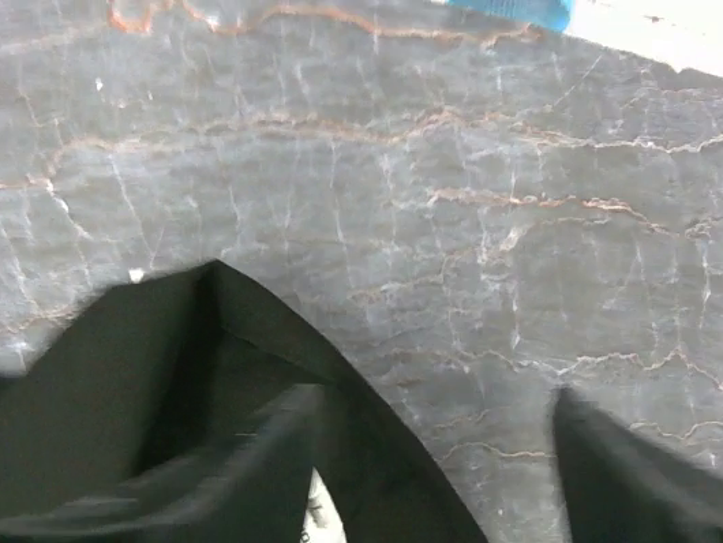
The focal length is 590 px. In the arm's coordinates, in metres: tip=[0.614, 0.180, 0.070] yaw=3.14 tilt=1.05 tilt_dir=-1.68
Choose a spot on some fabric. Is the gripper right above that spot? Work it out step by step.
Fabric: pixel (21, 463)
Where the gripper would land: (410, 401)
Gap right in the picture ≈ -0.117 m
Gap up in the picture ≈ -0.018 m
Picture right, in the arm's axes = (cos(yaw), sin(yaw)) = (cos(3.14), sin(3.14)) = (-1.000, 0.002)
Picture up, in the arm's axes = (-sin(yaw), cos(yaw)) = (-0.002, -1.000)
Move = gap right × picture right + gap up × picture up = -0.117 × (-1.000, 0.002) + (-0.018) × (-0.002, -1.000) = (0.117, 0.018) m
Target = tip + move = (0.614, 0.180) + (0.117, 0.018) = (0.731, 0.198) m
Distance to move = √(0.117² + 0.018²) = 0.118 m
Lined up (within 0.02 m)? 0.118 ≥ 0.02, so no
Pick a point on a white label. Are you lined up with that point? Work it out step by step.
White label: pixel (322, 532)
Where the gripper would land: (410, 401)
Gap right in the picture ≈ -0.028 m
Gap up in the picture ≈ -0.040 m
Picture right, in the arm's axes = (cos(yaw), sin(yaw)) = (cos(3.14), sin(3.14)) = (-1.000, 0.002)
Picture up, in the arm's axes = (-sin(yaw), cos(yaw)) = (-0.002, -1.000)
Move = gap right × picture right + gap up × picture up = -0.028 × (-1.000, 0.002) + (-0.040) × (-0.002, -1.000) = (0.028, 0.040) m
Target = tip + move = (0.614, 0.180) + (0.028, 0.040) = (0.642, 0.220) m
Distance to move = √(0.028² + 0.040²) = 0.049 m
Lined up (within 0.02 m)? 0.049 ≥ 0.02, so no
